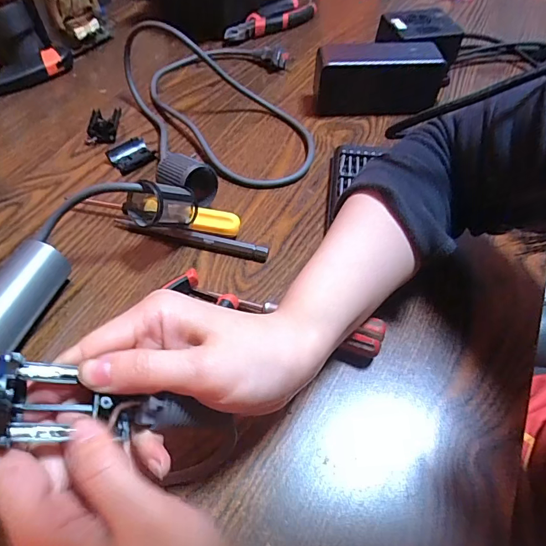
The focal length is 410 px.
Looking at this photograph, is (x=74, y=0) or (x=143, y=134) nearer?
(x=143, y=134)

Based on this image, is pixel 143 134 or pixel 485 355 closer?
pixel 485 355

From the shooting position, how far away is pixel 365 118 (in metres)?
0.48

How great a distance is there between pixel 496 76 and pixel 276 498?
22.38 inches

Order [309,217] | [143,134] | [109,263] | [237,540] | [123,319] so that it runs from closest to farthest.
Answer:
1. [123,319]
2. [237,540]
3. [109,263]
4. [309,217]
5. [143,134]

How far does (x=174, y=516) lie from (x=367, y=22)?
27.40 inches

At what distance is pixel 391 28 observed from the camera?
50.7cm

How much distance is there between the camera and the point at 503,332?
301 mm

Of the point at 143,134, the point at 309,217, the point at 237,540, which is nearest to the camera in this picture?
the point at 237,540

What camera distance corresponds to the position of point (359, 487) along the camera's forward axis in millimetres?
227

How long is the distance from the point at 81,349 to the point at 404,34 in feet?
1.65

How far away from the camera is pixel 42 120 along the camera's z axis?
1.552ft

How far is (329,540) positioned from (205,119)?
1.398 feet

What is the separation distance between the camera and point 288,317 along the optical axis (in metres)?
0.21

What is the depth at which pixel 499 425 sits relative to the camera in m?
0.25

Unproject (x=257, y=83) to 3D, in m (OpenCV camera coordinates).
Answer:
(-0.022, -0.228, 0.537)

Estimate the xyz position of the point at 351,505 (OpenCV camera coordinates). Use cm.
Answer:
(4.4, 13.2, 22.0)

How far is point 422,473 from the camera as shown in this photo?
233 millimetres

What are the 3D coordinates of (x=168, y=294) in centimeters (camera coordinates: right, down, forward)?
(-5.0, 1.2, 18.9)

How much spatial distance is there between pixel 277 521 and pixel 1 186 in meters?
0.39

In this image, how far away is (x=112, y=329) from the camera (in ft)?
0.57

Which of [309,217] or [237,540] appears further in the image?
[309,217]

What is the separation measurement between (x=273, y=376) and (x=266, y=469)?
8.4 centimetres
